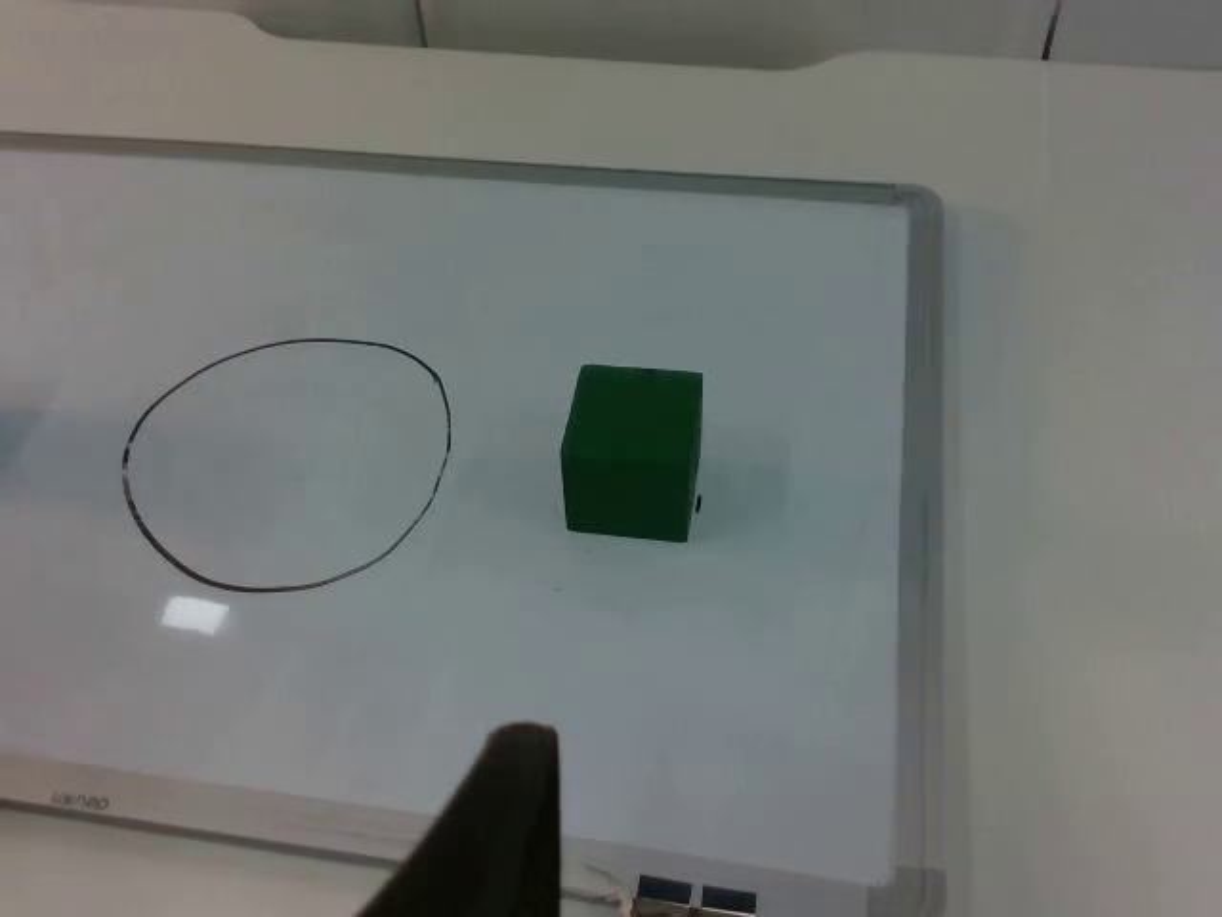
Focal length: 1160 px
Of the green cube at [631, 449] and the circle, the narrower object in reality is the green cube.
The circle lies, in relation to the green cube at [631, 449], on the left side of it in the image.
